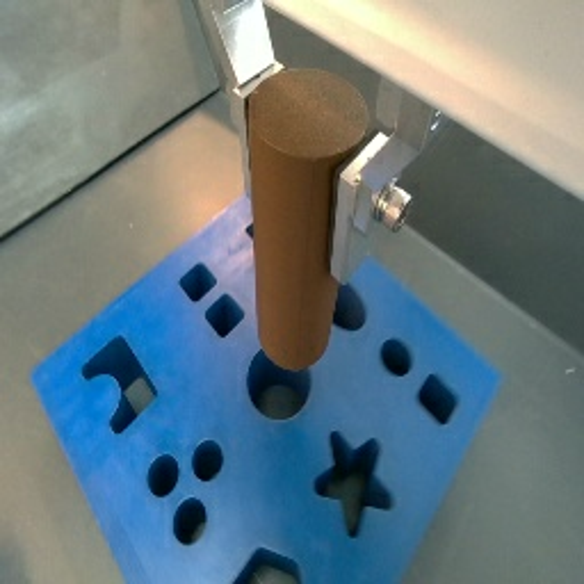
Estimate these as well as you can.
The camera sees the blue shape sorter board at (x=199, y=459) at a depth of 22.1 cm.
